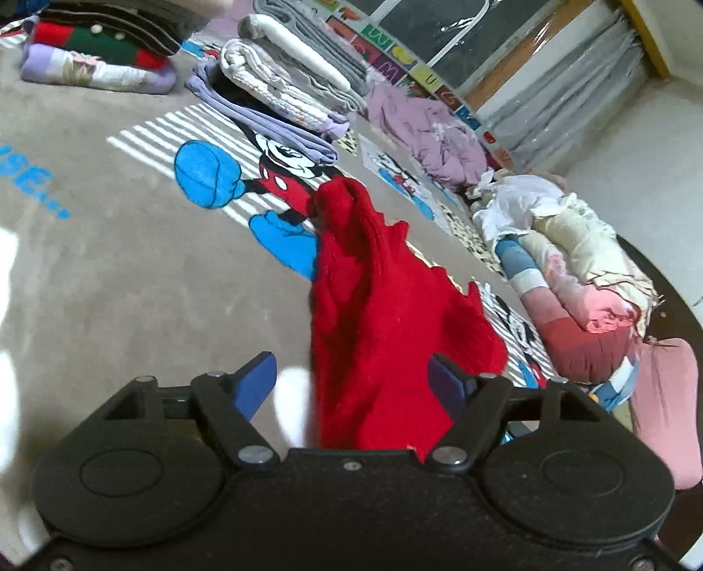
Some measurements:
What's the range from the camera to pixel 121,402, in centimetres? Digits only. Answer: 7.3
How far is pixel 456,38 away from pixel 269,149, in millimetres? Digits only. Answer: 1582
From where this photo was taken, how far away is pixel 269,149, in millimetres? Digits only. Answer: 405
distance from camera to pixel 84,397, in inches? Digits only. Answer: 4.0
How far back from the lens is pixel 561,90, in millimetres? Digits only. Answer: 1370
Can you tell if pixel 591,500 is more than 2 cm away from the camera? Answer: yes
